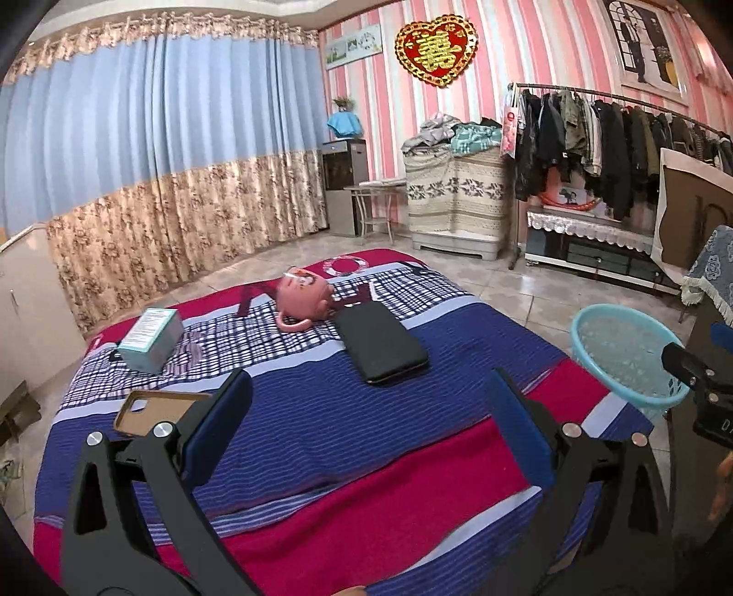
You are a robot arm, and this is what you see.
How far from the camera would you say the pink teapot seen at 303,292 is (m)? I'd say 0.397m.
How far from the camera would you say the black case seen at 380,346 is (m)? I'd say 0.337m.
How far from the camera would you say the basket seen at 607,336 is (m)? I'd say 0.387m.
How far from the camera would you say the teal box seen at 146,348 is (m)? I'd say 0.304m.
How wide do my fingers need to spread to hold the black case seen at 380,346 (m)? Around 0.081m across.
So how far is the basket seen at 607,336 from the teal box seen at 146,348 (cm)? 77.0cm or so.
